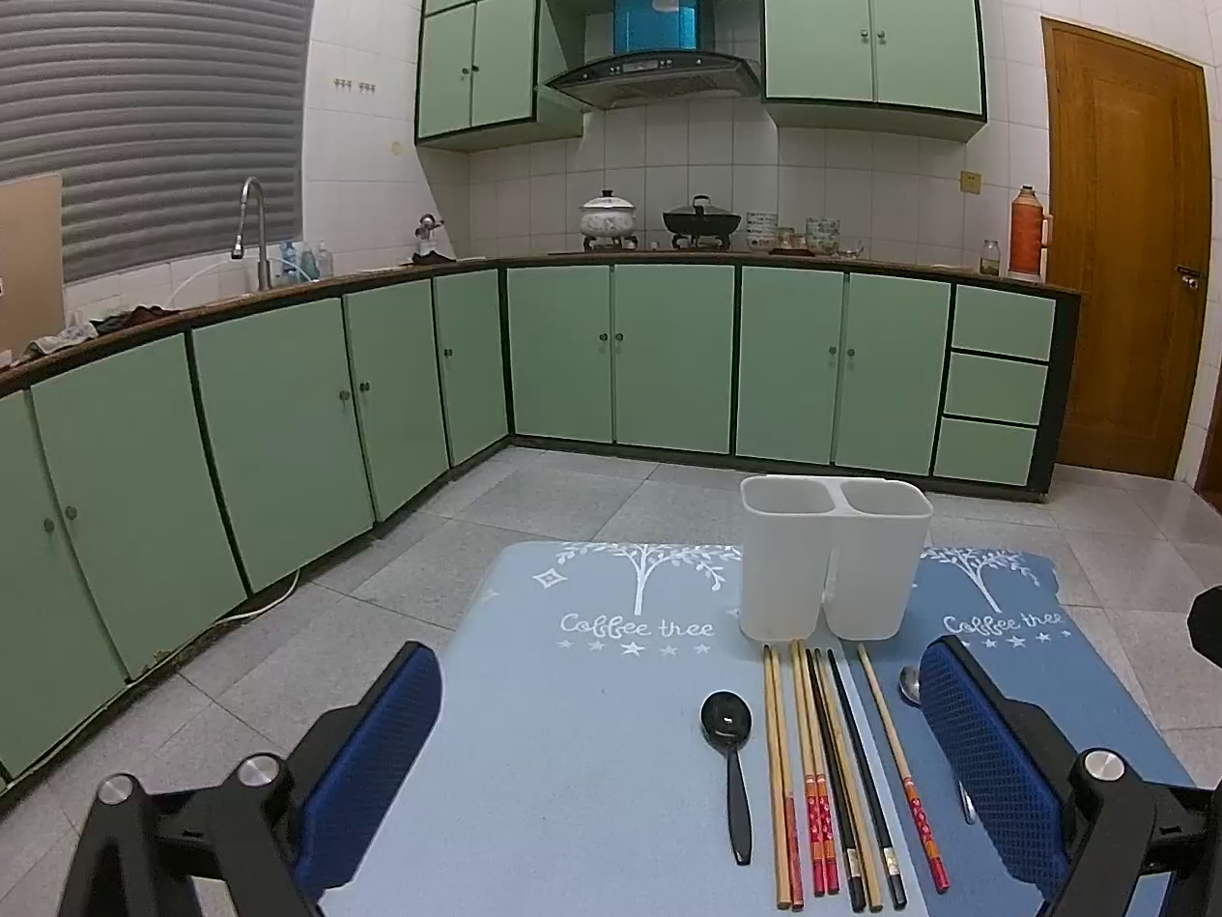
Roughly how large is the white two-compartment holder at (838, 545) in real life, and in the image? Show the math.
Real size ≈ 13.2 cm
Opposite edges: (835, 633), (836, 477)
Size in pixels = √((836 - 835)² + (633 - 477)²) = 156 px
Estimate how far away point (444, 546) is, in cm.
162.7
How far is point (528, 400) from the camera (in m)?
2.345
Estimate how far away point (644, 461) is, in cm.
228.4
